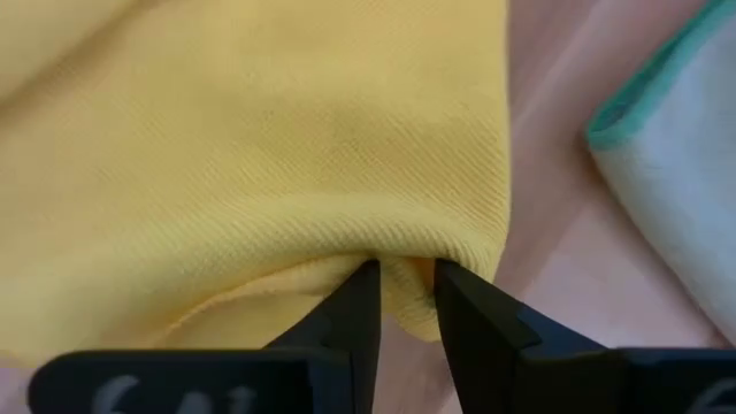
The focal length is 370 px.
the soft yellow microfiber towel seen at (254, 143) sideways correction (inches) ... left by 2
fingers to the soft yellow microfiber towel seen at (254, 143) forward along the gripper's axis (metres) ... 0.02
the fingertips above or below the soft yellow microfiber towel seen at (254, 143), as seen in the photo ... below
